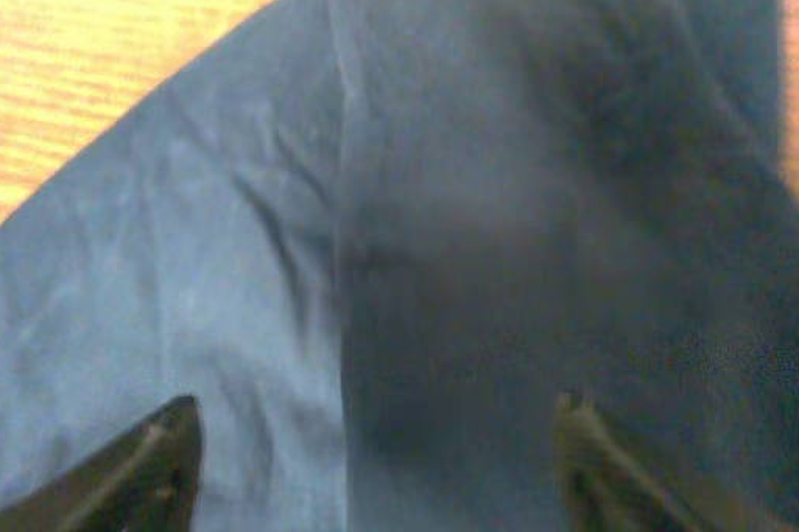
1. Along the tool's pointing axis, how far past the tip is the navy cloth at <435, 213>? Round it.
10 centimetres
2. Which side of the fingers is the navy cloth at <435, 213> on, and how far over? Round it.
2 centimetres right
